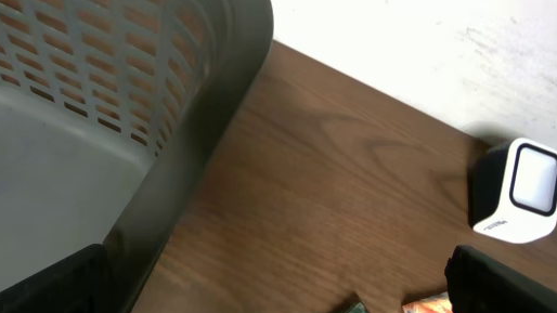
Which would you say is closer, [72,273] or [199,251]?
[72,273]

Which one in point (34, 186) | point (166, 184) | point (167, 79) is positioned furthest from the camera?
point (34, 186)

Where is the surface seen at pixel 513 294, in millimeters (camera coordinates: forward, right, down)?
(70, 46, 27)

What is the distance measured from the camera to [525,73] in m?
0.43

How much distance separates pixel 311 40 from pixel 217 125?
40.1cm

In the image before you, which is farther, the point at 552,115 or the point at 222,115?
the point at 552,115

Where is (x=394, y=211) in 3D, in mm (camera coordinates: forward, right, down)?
(462, 151, 72)

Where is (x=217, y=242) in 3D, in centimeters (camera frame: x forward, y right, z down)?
(38.4, -6.6, 9.2)

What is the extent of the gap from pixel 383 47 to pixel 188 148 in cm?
40.8

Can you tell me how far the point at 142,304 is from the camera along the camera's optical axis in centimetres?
34.2

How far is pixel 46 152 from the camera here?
0.36 meters

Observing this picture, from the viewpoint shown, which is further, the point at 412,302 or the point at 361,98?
the point at 361,98

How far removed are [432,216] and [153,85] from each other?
1.288 ft

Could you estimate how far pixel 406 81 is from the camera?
50.8 cm

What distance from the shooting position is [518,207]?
1.446 ft

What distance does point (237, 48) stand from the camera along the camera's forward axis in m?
0.15

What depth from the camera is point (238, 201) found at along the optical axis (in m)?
0.41

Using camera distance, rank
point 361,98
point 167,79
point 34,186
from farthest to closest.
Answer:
point 361,98, point 34,186, point 167,79

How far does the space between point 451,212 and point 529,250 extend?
13.0 cm

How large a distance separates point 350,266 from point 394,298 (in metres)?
0.06

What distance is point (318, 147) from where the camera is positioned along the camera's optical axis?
1.524ft

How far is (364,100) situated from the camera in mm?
518

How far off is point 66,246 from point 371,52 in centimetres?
43.1
